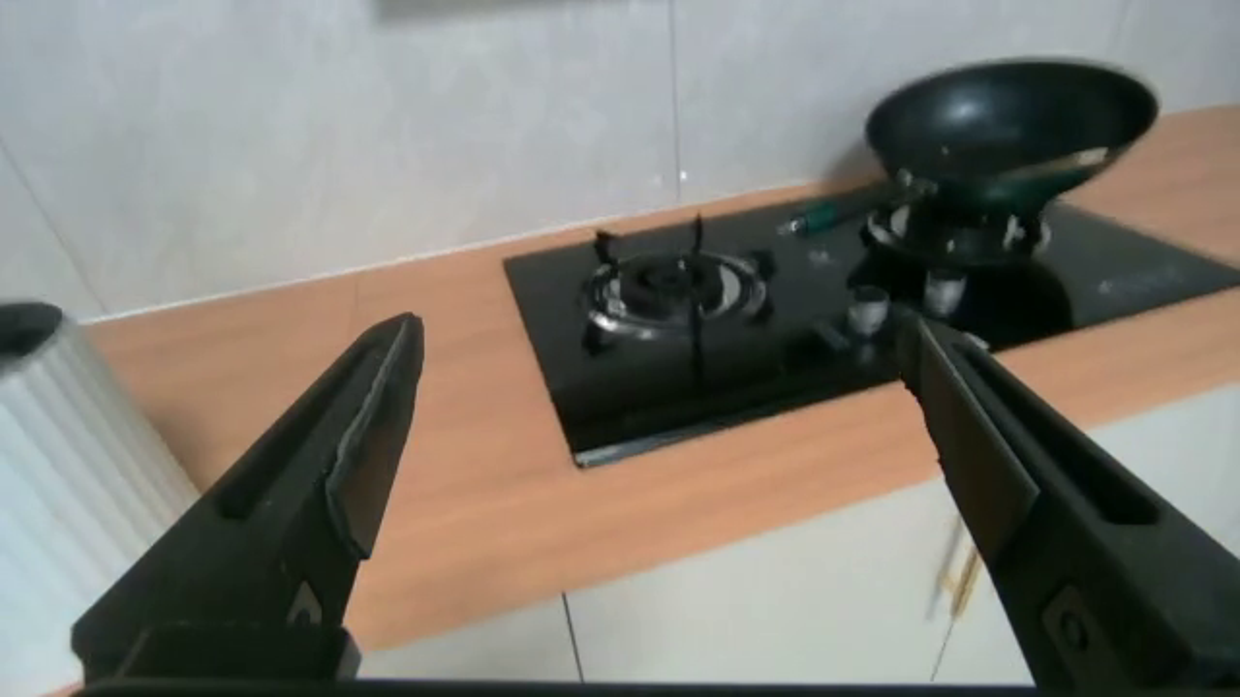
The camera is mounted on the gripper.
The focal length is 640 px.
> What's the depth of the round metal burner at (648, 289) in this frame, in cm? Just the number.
73
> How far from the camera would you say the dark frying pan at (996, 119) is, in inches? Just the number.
30
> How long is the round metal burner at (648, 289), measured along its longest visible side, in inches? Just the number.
8
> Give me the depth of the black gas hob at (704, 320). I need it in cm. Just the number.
68
